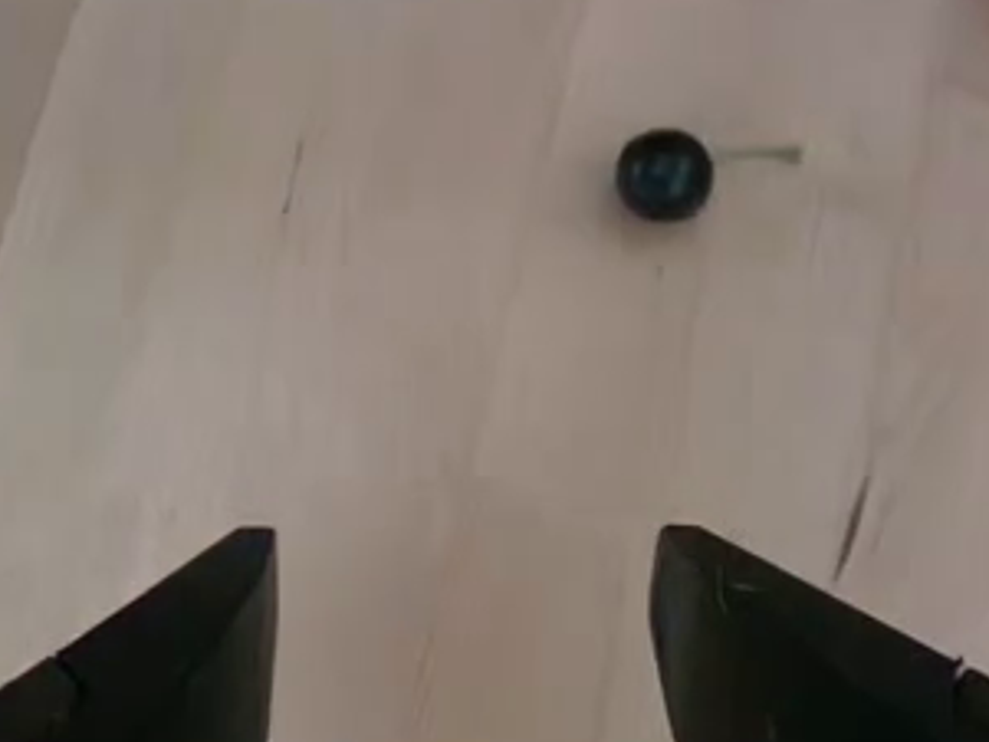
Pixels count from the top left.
Q1. Camera-to-small dark round fruit at (665, 165) range?
A1. 0.275 m.

Q2. Please work out how wide the small dark round fruit at (665, 165) is.
A2. 0.024 m.

